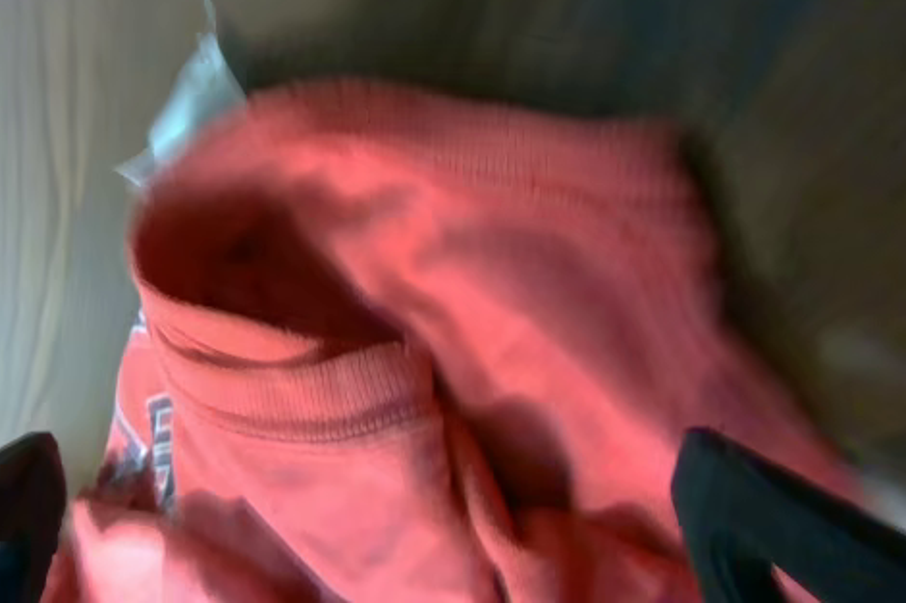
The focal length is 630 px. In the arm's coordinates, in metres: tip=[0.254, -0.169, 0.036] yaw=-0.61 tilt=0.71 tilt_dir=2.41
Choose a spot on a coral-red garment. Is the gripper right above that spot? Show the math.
Coral-red garment: at (444, 349)
Where the gripper would land: (512, 364)
Gap right in the image ≈ -0.014 m
Gap up in the image ≈ 0.000 m
Image right, in the arm's axes = (cos(yaw), sin(yaw)) = (cos(-0.61), sin(-0.61)) = (0.820, -0.573)
Image up, in the arm's axes = (-sin(yaw), cos(yaw)) = (0.573, 0.820)
Move = gap right × image right + gap up × image up = -0.014 × (0.820, -0.573) + 0.000 × (0.573, 0.820) = (-0.011, 0.008) m
Goal = tip + move = (0.254, -0.169) + (-0.011, 0.008) = (0.243, -0.161) m
Distance to move = √((-0.011)² + 0.008²) = 0.014 m
Lined up (within 0.02 m)? 0.014 < 0.02, so yes
